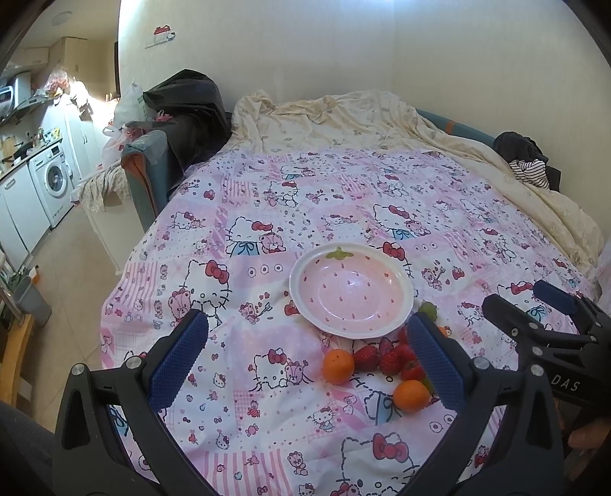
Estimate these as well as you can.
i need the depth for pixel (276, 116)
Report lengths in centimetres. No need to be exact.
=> 130
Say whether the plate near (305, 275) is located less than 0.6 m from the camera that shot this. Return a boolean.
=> true
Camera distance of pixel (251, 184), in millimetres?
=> 616
